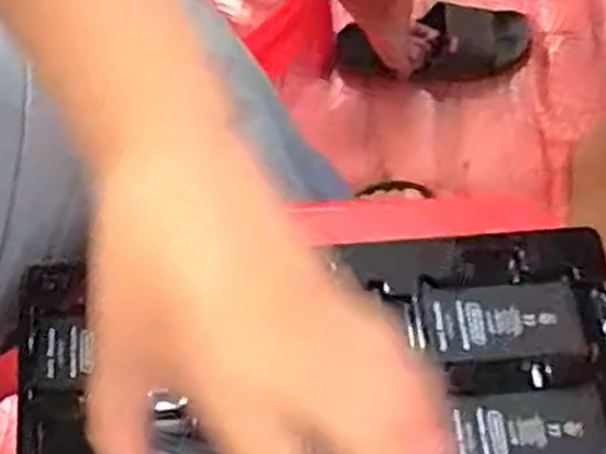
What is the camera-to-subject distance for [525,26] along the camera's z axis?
1148mm

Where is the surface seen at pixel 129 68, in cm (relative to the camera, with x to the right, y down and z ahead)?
(-5.5, -5.0, 25.7)

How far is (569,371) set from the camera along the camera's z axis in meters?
0.47

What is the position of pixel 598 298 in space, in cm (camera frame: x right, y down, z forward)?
(16.4, 4.0, 47.8)

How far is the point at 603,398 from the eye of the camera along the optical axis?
1.502 ft

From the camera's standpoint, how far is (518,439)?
44.9 centimetres

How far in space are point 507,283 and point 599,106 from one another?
2.100 feet

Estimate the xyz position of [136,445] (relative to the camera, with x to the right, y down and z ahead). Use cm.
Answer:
(-5.6, 7.3, 27.1)

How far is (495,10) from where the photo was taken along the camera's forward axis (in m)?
1.16

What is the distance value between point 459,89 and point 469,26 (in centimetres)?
10.2

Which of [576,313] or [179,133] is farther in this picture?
[576,313]

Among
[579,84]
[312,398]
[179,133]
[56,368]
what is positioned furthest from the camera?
[579,84]

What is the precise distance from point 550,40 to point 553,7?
60 millimetres

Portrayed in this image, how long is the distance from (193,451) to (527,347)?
0.25 metres

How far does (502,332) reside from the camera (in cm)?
47.3

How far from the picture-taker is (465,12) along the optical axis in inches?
45.80

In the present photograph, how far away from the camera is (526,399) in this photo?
0.46m

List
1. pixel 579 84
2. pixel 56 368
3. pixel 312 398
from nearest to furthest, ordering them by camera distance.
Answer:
1. pixel 312 398
2. pixel 56 368
3. pixel 579 84

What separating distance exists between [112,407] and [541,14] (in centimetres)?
101.4

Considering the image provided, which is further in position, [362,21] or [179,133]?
[362,21]

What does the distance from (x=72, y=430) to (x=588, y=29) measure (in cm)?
90.9

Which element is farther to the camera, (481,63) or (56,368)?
(481,63)

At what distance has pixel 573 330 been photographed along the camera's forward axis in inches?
18.65
